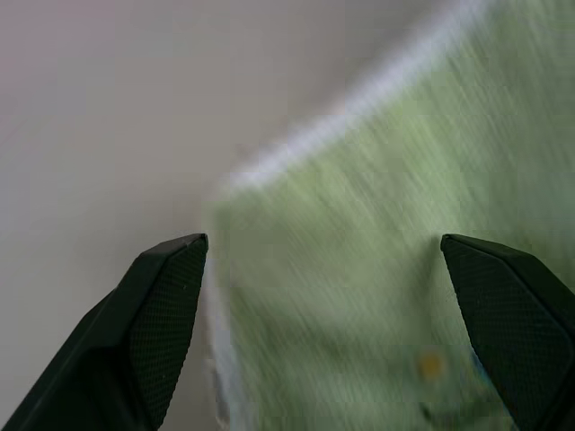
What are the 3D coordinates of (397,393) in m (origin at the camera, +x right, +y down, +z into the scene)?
(0.033, 0.053, 0.105)

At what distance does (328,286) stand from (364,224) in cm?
2.2

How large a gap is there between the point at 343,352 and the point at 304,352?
1.2 centimetres

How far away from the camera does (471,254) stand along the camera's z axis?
0.289ft

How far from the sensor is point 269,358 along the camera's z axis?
107 mm

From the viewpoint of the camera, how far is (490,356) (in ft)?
0.26

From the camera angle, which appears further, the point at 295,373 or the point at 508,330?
the point at 295,373

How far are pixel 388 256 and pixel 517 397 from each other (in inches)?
1.95

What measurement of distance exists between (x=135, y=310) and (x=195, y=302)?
0.03m

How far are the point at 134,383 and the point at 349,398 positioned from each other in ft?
0.22

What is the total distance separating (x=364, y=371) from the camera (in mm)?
106

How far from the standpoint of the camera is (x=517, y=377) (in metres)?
0.07

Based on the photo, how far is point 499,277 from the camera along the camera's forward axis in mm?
76

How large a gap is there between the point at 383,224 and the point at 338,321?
0.109ft

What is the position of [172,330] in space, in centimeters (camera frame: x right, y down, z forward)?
(-2.4, 2.5, 7.6)

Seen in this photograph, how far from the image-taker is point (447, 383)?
105mm

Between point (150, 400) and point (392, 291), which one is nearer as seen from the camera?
point (150, 400)

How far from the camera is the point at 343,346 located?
0.355 ft

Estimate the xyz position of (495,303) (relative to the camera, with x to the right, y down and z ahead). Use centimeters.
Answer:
(4.6, 1.9, 7.7)

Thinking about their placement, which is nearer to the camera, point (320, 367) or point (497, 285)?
point (497, 285)

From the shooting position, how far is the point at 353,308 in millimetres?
110
